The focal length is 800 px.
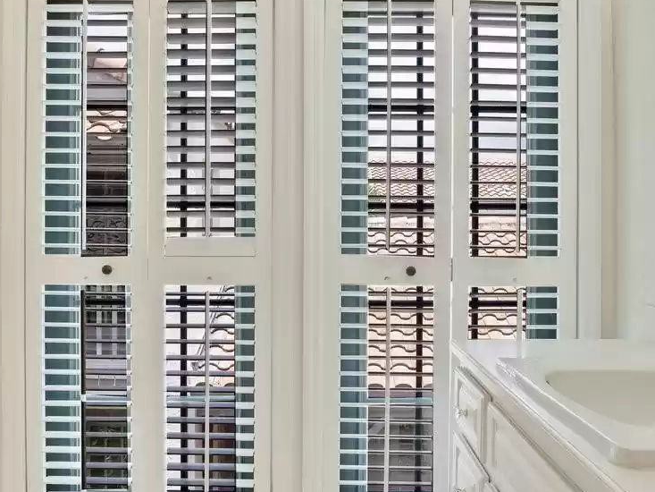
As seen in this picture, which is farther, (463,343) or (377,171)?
(377,171)

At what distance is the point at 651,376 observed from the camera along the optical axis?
1.61m

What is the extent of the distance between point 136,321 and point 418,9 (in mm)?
1309

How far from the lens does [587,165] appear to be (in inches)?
97.6

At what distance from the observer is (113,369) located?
2481 mm

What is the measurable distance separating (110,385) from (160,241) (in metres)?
0.48

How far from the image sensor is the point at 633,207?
7.80 feet

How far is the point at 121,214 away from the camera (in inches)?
97.2

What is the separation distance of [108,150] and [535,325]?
56.8 inches

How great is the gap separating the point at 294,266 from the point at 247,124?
462 millimetres

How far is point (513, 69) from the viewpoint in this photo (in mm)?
2491

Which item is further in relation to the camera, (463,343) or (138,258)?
(138,258)

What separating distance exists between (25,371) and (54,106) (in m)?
0.84

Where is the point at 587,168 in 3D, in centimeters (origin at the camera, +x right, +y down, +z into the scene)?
(79, -24, 248)

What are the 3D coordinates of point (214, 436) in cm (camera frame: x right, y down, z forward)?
(-36, 60, 248)

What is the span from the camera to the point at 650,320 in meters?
2.20

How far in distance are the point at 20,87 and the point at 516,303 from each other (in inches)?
66.5

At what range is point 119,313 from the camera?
2.48m

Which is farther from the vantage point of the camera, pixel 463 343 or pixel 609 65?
pixel 609 65

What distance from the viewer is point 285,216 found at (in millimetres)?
2449

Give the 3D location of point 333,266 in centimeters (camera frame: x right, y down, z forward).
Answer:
(2, 6, 248)
